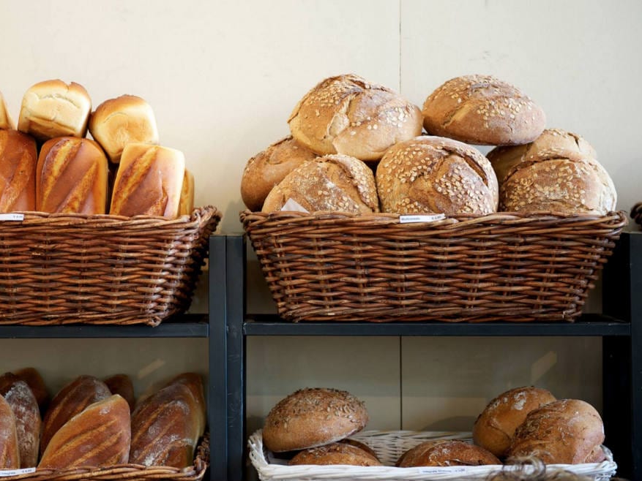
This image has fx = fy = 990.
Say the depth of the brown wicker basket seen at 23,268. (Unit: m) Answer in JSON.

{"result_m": 1.49}

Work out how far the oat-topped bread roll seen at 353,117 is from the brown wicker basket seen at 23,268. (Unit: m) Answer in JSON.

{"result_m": 0.57}

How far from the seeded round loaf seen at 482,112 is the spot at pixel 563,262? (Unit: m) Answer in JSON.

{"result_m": 0.27}

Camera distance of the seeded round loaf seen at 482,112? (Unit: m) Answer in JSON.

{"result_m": 1.59}

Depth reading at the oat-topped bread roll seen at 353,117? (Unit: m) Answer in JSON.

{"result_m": 1.60}

